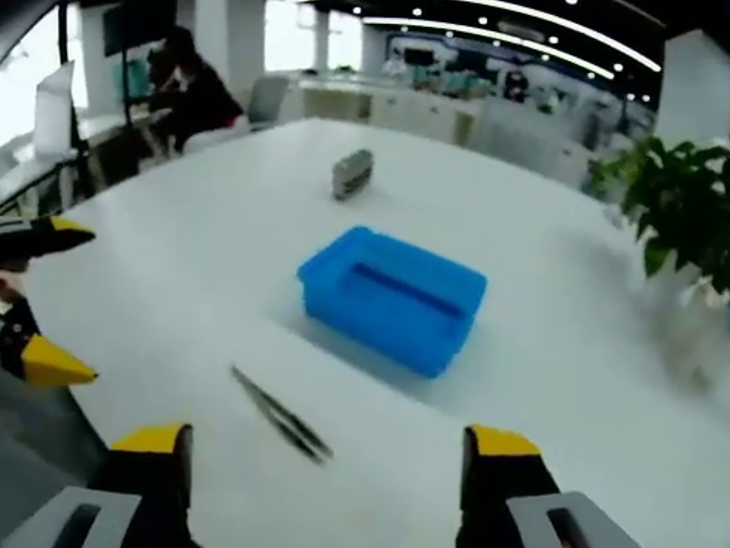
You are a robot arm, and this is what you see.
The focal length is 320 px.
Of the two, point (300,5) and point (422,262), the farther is point (300,5).
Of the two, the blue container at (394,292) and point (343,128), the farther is point (343,128).
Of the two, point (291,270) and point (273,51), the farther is point (273,51).
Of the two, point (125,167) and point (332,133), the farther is point (125,167).
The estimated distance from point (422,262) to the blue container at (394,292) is 5 cm.
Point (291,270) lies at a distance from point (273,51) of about 487 cm.
